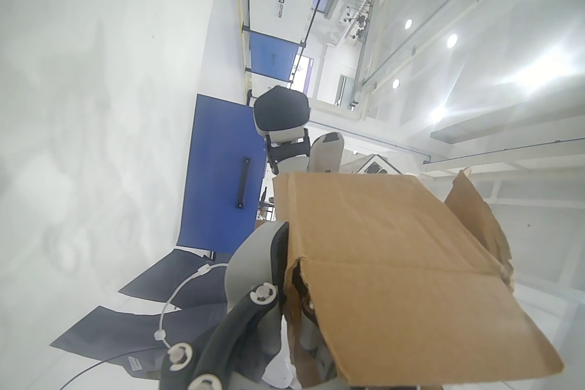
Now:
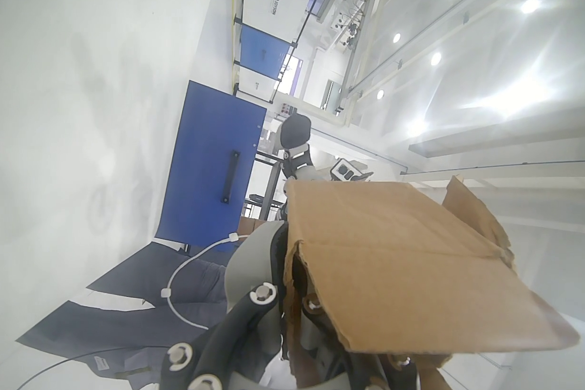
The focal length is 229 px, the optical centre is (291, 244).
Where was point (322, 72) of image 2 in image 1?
[334, 69]
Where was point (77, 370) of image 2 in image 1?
[114, 372]
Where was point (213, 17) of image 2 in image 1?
[221, 28]
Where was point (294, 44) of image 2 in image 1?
[302, 44]
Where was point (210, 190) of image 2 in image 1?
[225, 197]
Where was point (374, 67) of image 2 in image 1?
[387, 57]
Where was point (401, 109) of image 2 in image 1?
[419, 96]
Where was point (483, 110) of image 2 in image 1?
[507, 89]
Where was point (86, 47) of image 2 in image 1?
[92, 76]
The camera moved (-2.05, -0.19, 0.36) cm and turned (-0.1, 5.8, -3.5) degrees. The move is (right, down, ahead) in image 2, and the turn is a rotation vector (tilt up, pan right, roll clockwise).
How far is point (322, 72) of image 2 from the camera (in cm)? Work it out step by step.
Same point in image 1: (334, 69)
Lens distortion: too large to triangulate
Depth ≈ 607.5 cm
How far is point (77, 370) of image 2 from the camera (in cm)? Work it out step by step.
Same point in image 1: (114, 372)
Lens distortion: too large to triangulate
Depth ≈ 149.3 cm
